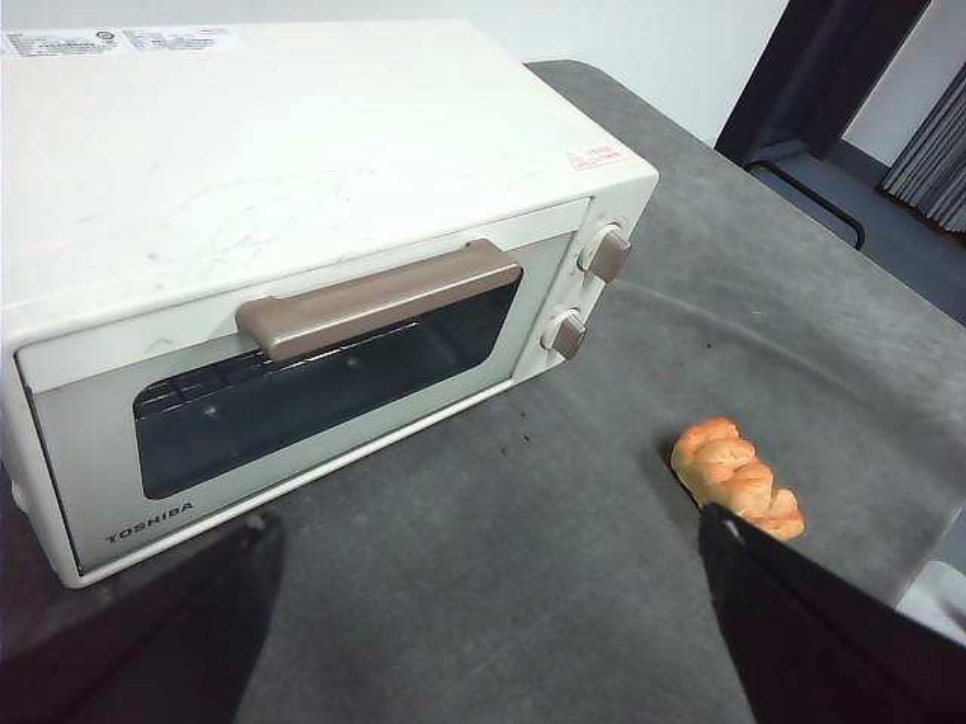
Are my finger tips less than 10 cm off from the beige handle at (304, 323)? No
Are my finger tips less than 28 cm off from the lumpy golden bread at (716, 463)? No
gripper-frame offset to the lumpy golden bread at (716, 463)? 16.1 cm to the right, 17.5 cm down and 34.0 cm forward
